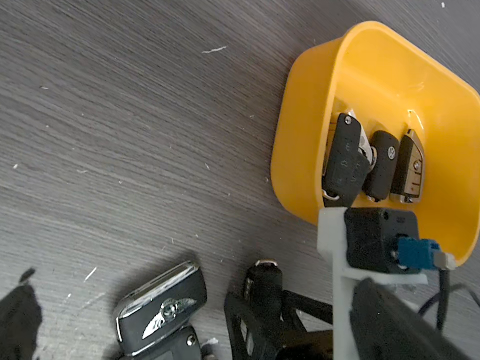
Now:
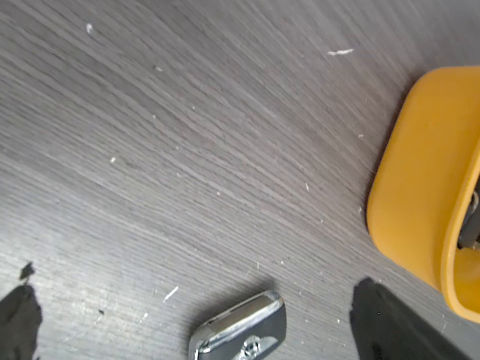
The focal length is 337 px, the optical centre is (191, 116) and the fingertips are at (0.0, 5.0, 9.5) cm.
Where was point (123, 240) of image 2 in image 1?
[36, 232]
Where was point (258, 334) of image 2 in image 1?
[174, 296]
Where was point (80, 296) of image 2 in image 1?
[4, 284]
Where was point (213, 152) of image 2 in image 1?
[108, 148]
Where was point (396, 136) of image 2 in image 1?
[282, 111]
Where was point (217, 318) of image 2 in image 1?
[138, 290]
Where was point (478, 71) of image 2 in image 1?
[330, 44]
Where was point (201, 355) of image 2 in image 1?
[121, 321]
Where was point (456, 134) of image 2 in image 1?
[314, 98]
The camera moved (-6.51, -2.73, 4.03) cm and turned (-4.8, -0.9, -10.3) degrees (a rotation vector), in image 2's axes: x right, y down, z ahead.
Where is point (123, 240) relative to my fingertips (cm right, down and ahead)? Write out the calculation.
Same point in image 1: (36, 232)
Lens distortion: small
With the camera's turn undone = (36, 232) rotated by (4.8, 0.9, 10.3) degrees = (30, 173)
Parallax in x = 30 - 123 = -93 px
Pixels from centre = 30 - 191 = -161 px
Depth = (focal length * move right - pixels from centre * move ahead) / parallax = (337 * (-6.51) - (-161) * 4.03) / (-93) = (-2193.87 - (-648.83)) / (-93) = -1545.04 / (-93) = 16.6 cm
Right of the camera ≈ -3.4 cm
Down from the camera ≈ 5.8 cm
Offset = (right, down, depth) - fingertips = (-3.4, 5.8, 16.6) - (0.0, 5.0, 9.5) = (-3.4, 0.8, 7.1) cm
Between the fingers? no
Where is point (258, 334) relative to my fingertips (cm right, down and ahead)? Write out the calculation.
Same point in image 1: (174, 296)
Lens distortion: small
With the camera's turn undone = (174, 296) rotated by (4.8, 0.9, 10.3) degrees = (152, 256)
Parallax in x = 152 - 258 = -106 px
Pixels from centre = 152 - 191 = -39 px
Depth = (focal length * move right - pixels from centre * move ahead) / parallax = (337 * (-6.51) - (-39) * 4.03) / (-106) = (-2193.87 - (-157.17)) / (-106) = -2036.7 / (-106) = 19.2 cm
Right of the camera ≈ 3.8 cm
Down from the camera ≈ 11.7 cm
Offset = (right, down, depth) - fingertips = (3.8, 11.7, 19.2) - (0.0, 5.0, 9.5) = (3.8, 6.7, 9.7) cm
Between the fingers? no
